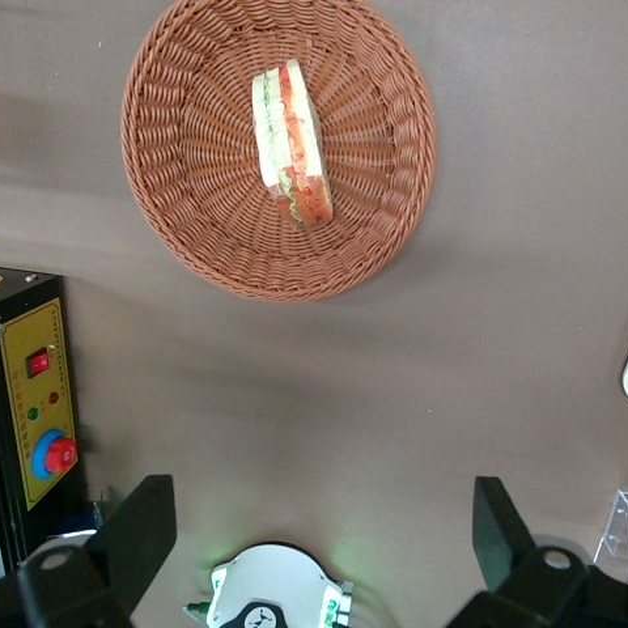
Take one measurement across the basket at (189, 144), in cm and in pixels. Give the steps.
Real size ≈ 29.3 cm
Opposite edges: (123, 151), (435, 151)
Size in the image = 435 - 123 = 312 px
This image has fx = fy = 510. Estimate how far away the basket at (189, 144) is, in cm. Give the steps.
Distance = focal length * real size / size in the image = 510 * 29.3 / 312 = 47.9 cm
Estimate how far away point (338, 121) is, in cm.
49.4
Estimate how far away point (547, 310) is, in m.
0.557
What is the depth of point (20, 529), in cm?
57.4
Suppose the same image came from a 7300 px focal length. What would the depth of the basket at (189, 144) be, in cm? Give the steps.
Distance = focal length * real size / size in the image = 7300 * 29.3 / 312 = 685.5 cm
